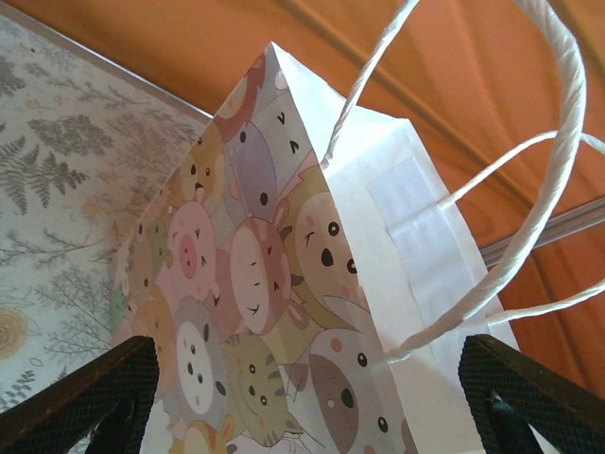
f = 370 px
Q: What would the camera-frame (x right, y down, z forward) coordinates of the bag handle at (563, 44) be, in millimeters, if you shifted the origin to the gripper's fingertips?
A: [51, -70, -22]
